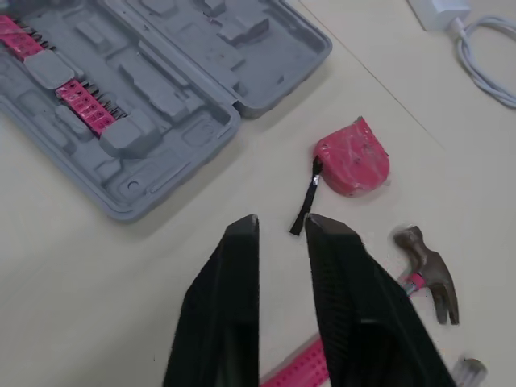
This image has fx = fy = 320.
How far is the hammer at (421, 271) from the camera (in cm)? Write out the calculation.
Physical size ≈ 7.5 cm
Endpoints: (401, 230), (446, 321)
Size in pixels = √((446 - 401)² + (321 - 230)²) = 102 px
Distance = focal length × physical size / size in pixels = 320 × 7.5 / 102 = 23.5 cm
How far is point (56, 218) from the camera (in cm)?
20.3
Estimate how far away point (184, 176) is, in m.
0.219
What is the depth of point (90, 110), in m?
0.219
